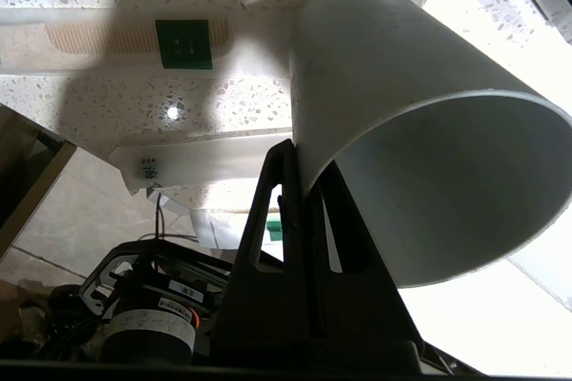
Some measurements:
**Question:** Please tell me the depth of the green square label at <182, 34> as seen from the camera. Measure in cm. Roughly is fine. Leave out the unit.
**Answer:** 21

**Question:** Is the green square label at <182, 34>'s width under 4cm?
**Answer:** yes

